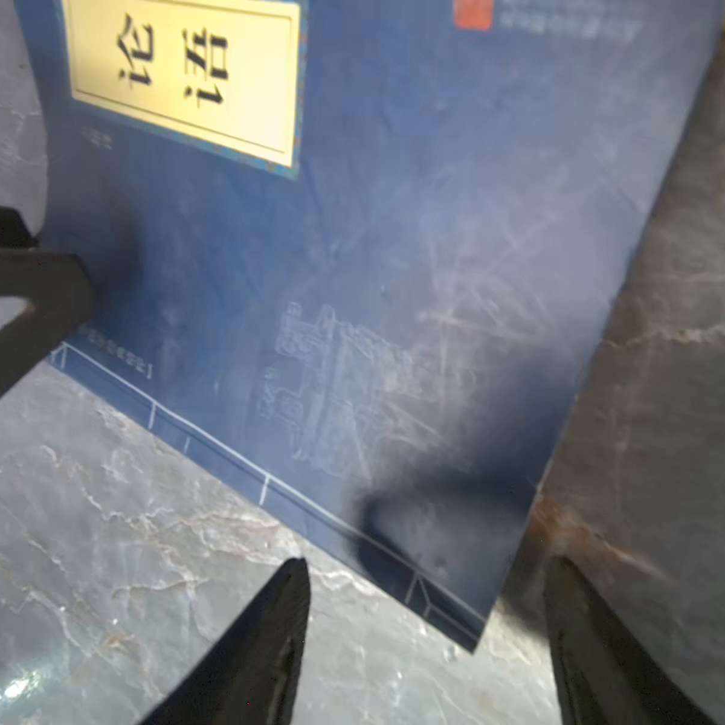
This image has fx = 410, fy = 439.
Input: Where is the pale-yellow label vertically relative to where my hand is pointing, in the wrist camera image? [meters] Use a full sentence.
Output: In the eye-in-hand camera, the up/down gap between the gripper's aim and the pale-yellow label is 0.102 metres up.
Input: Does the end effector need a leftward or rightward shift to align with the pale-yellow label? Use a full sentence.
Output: From the hand's current position, the pale-yellow label is to the left.
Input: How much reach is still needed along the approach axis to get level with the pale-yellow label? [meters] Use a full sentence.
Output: To be level with the pale-yellow label, the gripper must still advance 0.060 metres.
